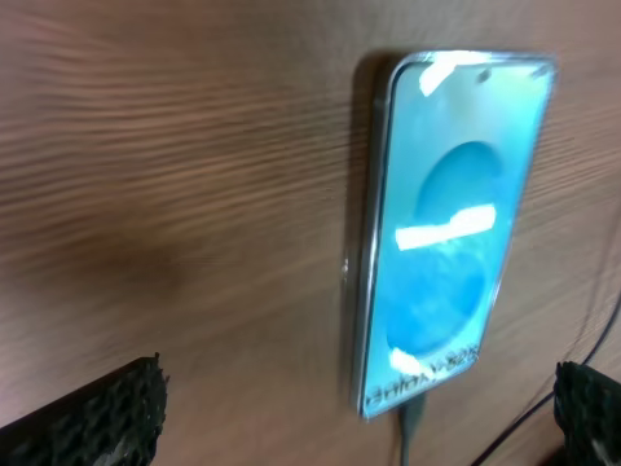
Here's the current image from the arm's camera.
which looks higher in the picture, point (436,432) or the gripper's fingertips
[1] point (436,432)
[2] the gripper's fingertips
[2] the gripper's fingertips
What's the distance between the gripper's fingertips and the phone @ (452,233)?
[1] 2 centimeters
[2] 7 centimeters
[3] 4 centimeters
[2] 7 centimeters
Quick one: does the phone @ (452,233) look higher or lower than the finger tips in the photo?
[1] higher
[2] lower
[1] higher
